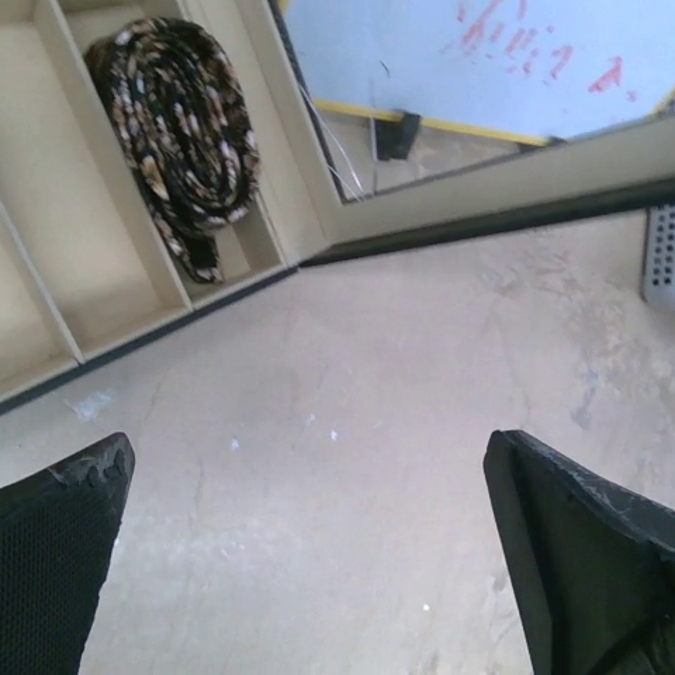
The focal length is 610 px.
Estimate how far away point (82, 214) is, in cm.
31.5
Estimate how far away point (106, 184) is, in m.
0.320
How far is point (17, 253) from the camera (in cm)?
27.3
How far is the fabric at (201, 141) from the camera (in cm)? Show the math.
True size ≈ 6.2 cm
Endpoints: (133, 170), (249, 122)
Size in the image = √((249 - 133)² + (170 - 122)²) = 126 px
Distance = focal length × true size / size in the image = 610 × 6.2 / 126 = 30.0 cm
